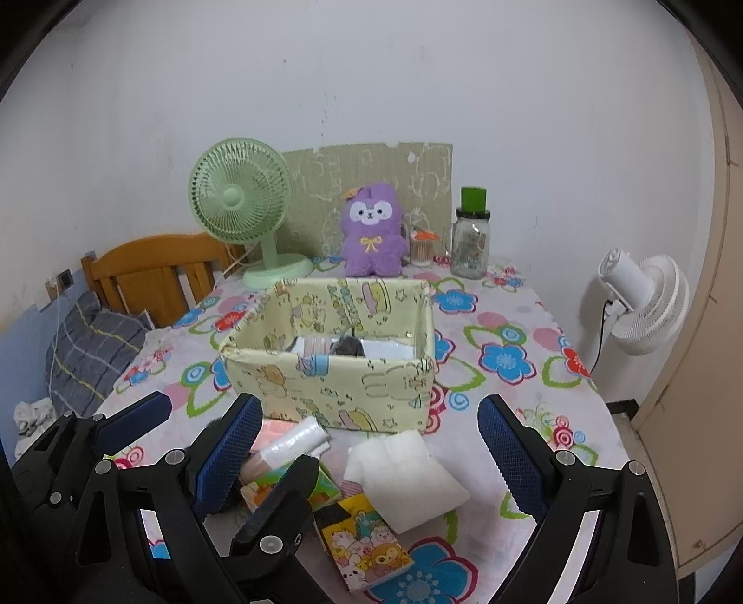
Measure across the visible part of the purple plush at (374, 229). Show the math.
Physical size ≈ 12.9 cm
Endpoints: (342, 231), (402, 229)
Size in the image = √((402 − 342)² + (231 − 229)²) = 60 px
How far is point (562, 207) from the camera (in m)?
0.574
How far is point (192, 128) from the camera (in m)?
0.556
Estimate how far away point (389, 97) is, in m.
0.506
